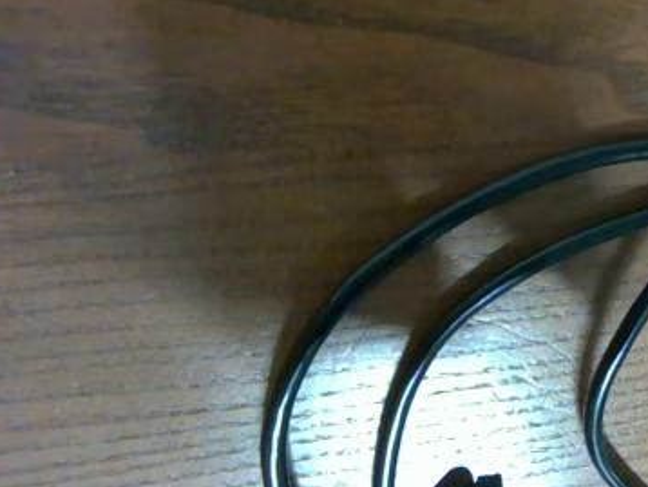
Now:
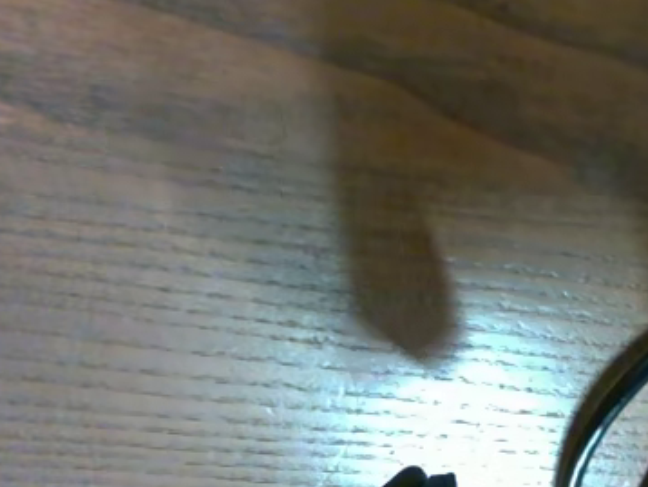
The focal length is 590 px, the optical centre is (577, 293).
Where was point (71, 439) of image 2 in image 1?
out of view
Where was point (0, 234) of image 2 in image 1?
out of view
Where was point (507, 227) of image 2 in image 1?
[92, 209]
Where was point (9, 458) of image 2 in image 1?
out of view
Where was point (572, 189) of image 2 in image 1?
[156, 152]
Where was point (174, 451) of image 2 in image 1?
out of view
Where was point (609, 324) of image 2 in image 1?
[264, 294]
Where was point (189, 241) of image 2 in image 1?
out of view
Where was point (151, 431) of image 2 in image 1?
out of view
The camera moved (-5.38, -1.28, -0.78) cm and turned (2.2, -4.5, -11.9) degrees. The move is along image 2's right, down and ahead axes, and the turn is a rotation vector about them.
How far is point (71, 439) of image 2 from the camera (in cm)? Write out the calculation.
Same point in image 1: out of view, so can't triangulate
Depth by eye ≈ 10.8 cm
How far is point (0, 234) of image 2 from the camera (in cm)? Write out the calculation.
Same point in image 1: out of view, so can't triangulate
Depth by eye ≈ 9.5 cm
